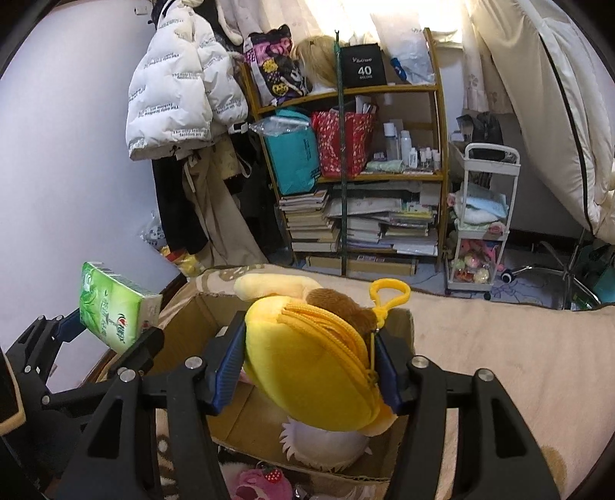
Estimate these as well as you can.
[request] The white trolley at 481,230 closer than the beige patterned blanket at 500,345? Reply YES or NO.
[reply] NO
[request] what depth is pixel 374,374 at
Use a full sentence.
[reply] The distance between the lens and pixel 374,374 is 8.7 cm.
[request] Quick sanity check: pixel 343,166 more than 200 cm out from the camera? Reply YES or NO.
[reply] NO
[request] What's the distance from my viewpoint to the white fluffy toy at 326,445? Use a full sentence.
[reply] The range from the camera to the white fluffy toy at 326,445 is 14.6 cm.
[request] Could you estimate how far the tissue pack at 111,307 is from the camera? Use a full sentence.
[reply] The estimated depth of the tissue pack at 111,307 from the camera is 11.5 cm.
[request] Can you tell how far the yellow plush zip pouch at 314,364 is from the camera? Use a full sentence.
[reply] From the lens, the yellow plush zip pouch at 314,364 is about 8.9 cm away.
